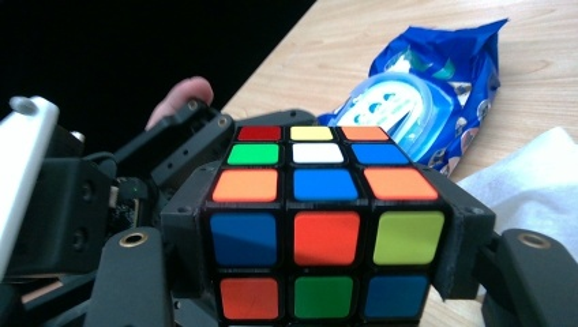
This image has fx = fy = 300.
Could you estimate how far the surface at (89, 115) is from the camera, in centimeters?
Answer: About 77.9 centimeters from the camera.
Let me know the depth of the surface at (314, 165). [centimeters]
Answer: I'd say 8.3 centimeters.
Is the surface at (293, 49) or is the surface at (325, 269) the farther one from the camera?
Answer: The surface at (293, 49) is further.
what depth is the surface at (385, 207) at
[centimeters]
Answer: It's roughly 6.8 centimeters from the lens.
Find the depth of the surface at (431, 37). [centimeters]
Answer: Somewhere near 27.6 centimeters.
